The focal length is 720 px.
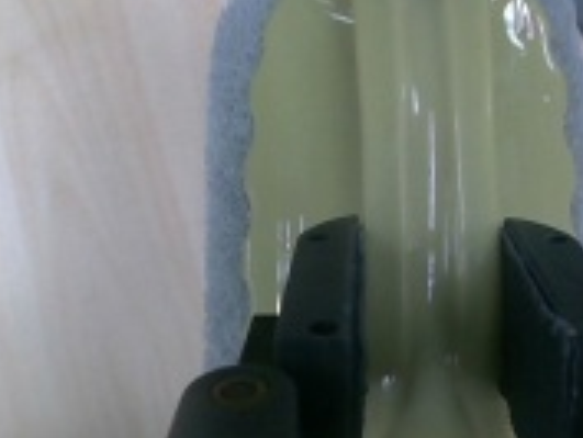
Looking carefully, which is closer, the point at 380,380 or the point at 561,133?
the point at 380,380

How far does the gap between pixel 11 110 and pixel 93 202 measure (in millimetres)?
40

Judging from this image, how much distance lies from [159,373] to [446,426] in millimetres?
174

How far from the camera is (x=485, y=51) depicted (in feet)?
0.34

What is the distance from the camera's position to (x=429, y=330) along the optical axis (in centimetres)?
9.4

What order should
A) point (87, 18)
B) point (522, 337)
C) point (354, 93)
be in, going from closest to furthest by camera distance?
point (522, 337)
point (354, 93)
point (87, 18)

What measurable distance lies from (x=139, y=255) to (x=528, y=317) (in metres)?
0.18

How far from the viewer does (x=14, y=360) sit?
0.26m

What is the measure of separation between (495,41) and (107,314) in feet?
0.59

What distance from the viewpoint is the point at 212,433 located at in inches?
2.60

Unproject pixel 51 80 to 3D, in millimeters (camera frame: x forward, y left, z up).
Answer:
(245, 78, 45)

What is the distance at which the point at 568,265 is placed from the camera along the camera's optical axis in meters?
0.09

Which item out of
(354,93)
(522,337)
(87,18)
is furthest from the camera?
(87,18)

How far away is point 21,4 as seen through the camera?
0.24m

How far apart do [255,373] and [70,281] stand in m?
0.19

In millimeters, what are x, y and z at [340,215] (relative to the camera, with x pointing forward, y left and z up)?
(109, -8, 0)

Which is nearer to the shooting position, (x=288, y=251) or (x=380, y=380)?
(x=380, y=380)

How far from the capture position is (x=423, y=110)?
97mm

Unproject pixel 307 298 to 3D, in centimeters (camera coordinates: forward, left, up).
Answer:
(8.2, -0.2, -0.9)

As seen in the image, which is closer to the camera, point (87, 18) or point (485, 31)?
point (485, 31)

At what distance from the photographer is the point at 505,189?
0.354 feet

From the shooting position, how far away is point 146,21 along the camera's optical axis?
24.1 centimetres

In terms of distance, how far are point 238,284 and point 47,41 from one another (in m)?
0.15
